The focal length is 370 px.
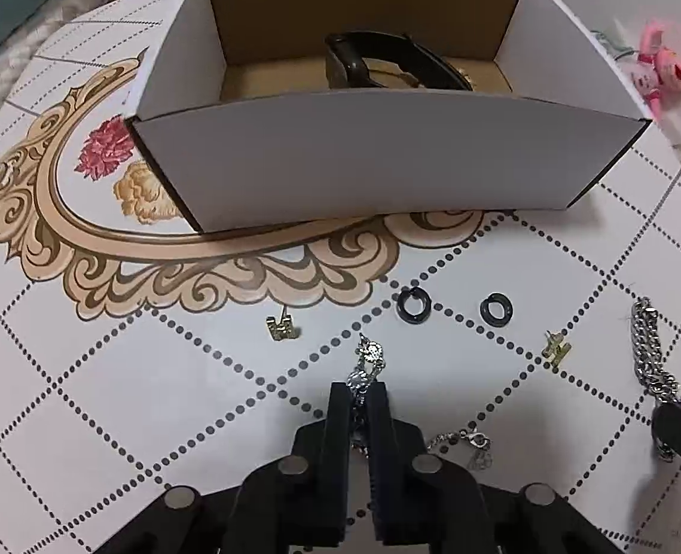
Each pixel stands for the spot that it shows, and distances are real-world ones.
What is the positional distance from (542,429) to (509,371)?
0.029 meters

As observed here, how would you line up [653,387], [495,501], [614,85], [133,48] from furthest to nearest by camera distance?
[133,48]
[653,387]
[614,85]
[495,501]

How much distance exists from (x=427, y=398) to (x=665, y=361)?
137 millimetres

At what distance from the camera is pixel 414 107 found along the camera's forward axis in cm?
9.4

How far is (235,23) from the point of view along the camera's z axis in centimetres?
15.9

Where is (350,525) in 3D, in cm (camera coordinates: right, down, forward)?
(0.3, 9.0, 11.1)

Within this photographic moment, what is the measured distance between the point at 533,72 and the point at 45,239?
27.9 centimetres

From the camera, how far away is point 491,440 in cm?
12.1

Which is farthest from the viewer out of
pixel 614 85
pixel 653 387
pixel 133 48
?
pixel 133 48

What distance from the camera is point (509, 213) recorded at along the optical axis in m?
0.156

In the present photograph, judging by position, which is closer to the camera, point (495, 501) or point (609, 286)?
point (495, 501)

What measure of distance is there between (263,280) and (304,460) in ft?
0.273

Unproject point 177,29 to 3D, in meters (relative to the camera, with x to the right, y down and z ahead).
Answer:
(-0.063, -0.096, 0.107)

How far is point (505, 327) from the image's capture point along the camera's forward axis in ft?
0.450

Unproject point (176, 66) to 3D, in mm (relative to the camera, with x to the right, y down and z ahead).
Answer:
(-61, -78, 109)

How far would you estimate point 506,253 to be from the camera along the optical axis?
149mm

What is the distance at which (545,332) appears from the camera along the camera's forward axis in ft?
0.447

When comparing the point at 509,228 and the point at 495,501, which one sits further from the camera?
the point at 509,228

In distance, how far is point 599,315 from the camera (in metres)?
0.139

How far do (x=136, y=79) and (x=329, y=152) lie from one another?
0.067 metres

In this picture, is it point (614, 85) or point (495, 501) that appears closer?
point (495, 501)

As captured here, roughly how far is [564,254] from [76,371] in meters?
0.228

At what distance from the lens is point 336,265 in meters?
0.145
